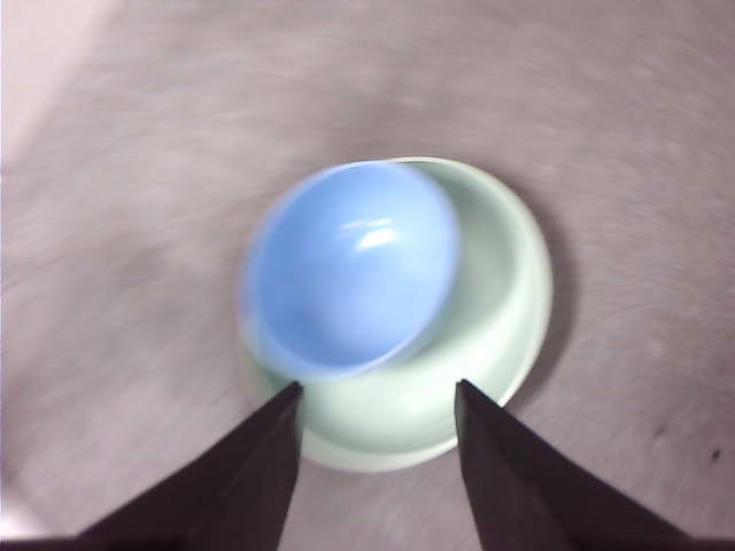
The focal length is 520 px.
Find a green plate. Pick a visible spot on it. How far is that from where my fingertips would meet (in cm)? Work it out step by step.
Where the fingertips would meet: pixel (380, 398), depth ≈ 12.3 cm
Green plate: pixel (386, 418), depth ≈ 30.8 cm
Ahead = object depth − fingertip depth = 30.8 − 12.3 = 18.5 cm
Right of the fingertips ≈ 0.5 cm
Down from the fingertips ≈ 5.6 cm
Distance = √(ahead² + right² + down²) = √(18.5² + 0.5² + 5.6²) = 19.3 cm
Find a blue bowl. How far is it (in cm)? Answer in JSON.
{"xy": [348, 276], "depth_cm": 34.9}
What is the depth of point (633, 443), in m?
0.252
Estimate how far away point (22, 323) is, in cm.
51.0
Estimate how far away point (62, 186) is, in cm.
57.2
